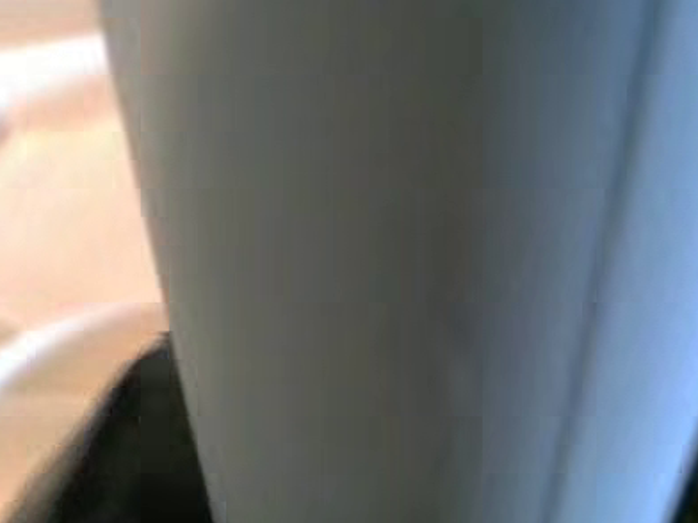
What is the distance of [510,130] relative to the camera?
0.044m

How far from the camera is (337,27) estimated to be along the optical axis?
4.3 centimetres

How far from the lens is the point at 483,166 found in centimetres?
4.5

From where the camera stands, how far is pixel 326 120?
0.150ft

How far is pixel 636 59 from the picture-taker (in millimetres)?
44

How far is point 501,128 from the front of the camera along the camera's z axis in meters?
0.044

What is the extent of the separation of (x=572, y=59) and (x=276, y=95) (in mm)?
18

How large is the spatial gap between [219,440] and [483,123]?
31 millimetres

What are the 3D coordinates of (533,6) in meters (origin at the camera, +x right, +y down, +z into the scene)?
(0.011, -0.015, 0.041)

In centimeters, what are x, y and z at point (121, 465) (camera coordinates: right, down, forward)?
(-1.9, 1.7, 6.0)

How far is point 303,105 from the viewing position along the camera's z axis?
0.046 m

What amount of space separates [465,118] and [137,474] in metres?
0.039

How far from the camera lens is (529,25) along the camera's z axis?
1.65 inches

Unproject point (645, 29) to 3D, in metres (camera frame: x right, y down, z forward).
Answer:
(0.018, -0.014, 0.043)

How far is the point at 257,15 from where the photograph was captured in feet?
0.145

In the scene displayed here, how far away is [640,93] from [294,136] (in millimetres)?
22
